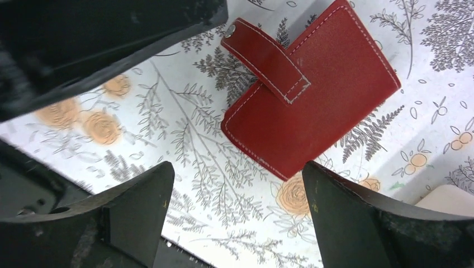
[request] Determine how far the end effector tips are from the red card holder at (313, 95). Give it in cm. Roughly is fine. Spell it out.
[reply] six centimetres
